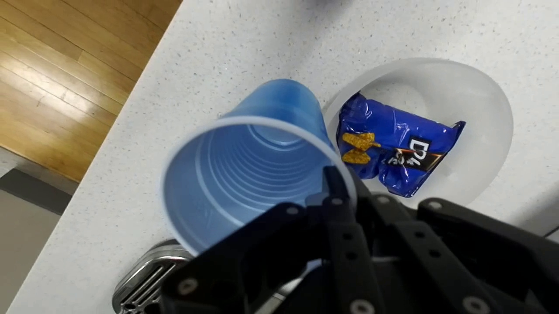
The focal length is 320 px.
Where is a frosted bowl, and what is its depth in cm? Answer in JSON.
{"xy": [489, 134], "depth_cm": 39.5}
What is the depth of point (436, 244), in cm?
9.4
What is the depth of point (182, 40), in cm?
34.5
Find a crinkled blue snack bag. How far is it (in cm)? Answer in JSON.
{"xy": [397, 139], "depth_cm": 35.7}
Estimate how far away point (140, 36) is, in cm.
118.0
